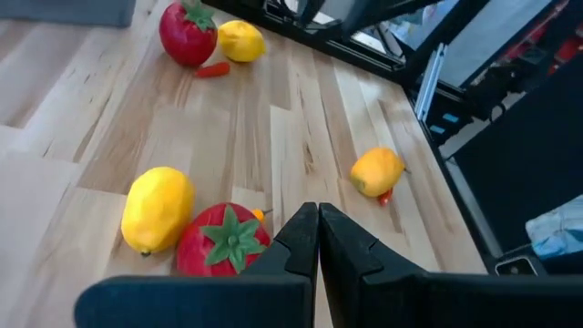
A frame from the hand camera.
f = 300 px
The camera is separated from the spot at pixel [541, 142] by 174.0 centimetres.
The camera is separated from the spot at pixel [206, 143] by 31.5 centimetres.
The camera is separated from the spot at pixel [200, 227] by 19.7 centimetres.
The camera is separated from the spot at pixel [370, 59] by 60.2 centimetres.
The camera is separated from the spot at pixel [465, 171] by 213.7 centimetres.
The camera is separated from the spot at pixel [114, 85] by 30.6 centimetres.
